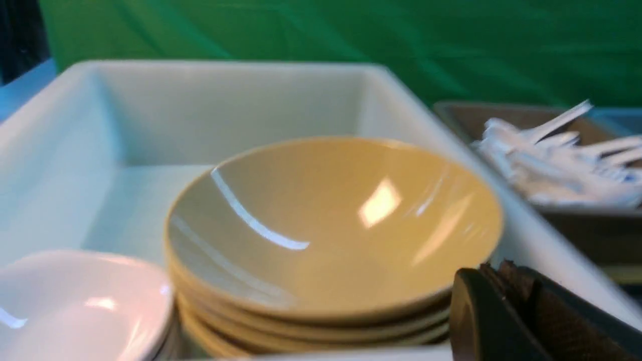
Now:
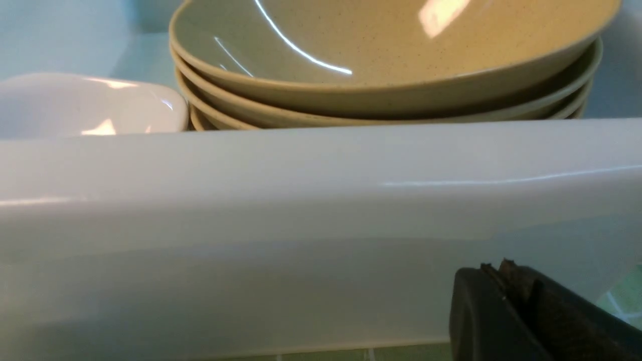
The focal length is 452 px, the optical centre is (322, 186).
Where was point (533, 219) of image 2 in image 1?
out of view
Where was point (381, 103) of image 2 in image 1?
[335, 309]
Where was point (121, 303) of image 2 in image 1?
out of view
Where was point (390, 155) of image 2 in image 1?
out of view
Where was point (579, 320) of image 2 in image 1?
on the gripper
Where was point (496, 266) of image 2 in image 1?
on the gripper
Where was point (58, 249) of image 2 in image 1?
out of view
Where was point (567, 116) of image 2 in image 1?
hidden
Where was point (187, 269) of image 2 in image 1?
out of view
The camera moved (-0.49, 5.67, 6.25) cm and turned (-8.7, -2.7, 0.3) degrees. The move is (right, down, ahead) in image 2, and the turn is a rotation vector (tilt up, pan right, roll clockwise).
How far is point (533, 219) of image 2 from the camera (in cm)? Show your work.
In image 1: out of view, so can't triangulate
Depth ≈ 13.8 cm
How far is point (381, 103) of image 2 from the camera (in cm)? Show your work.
In image 1: (335, 309)
Lens distortion: small
With the camera's turn undone = (335, 309) rotated by (8.7, 2.7, -0.3) degrees = (356, 238)
Disparity in y = 238 − 103 = 135 px
Pixels from centre = 238 − 186 = 52 px
Depth = (focal length × move down − pixels from centre × move ahead) / disparity = (452 × 5.67 − 52 × 6.25) / 135 = (2562.84 − 325) / 135 = 2237.84 / 135 = 16.6 cm
